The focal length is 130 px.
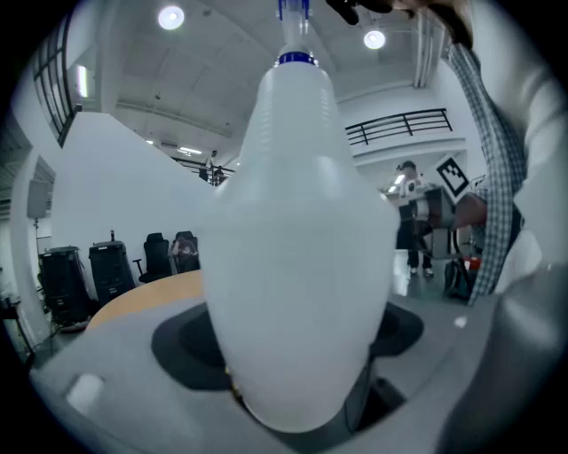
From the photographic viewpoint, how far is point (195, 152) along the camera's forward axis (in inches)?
191.79

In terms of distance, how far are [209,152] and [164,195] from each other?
4731 mm

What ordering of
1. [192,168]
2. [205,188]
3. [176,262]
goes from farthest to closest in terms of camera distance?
[192,168] → [205,188] → [176,262]

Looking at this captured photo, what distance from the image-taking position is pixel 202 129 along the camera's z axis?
13.108 feet

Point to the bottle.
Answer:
(296, 257)

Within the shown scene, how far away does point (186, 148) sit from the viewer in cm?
445.1

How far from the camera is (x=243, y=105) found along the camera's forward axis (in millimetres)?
3531

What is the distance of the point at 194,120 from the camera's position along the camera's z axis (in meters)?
3.55

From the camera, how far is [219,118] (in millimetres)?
3855

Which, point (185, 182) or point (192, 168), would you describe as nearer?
point (185, 182)

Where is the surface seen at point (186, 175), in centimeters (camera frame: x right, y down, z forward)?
(-204.0, -104.1, 227.4)

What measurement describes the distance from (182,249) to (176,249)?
0.11 meters

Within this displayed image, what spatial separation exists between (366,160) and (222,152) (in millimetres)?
5937

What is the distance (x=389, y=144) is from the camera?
88.76 inches

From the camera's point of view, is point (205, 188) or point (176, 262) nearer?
point (176, 262)

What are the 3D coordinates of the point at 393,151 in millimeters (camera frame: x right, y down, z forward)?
(2406, -1682, 2293)

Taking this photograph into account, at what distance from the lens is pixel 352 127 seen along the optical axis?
8.898 feet

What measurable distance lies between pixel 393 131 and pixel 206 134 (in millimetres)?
6349
